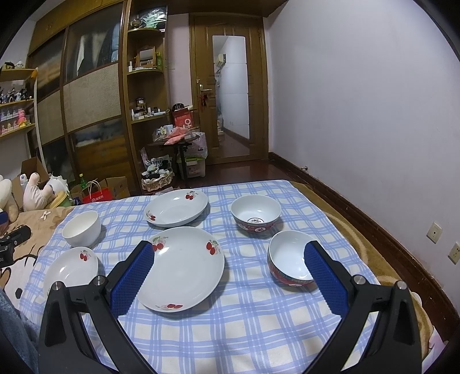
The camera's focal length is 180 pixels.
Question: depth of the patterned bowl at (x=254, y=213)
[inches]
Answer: 17.0 in

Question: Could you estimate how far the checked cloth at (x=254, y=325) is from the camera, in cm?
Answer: 19.6 cm

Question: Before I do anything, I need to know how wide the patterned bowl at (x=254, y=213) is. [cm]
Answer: 11.0 cm

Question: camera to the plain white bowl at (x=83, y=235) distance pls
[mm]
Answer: 320 mm

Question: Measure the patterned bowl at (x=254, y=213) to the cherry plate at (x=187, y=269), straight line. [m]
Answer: 0.211 m

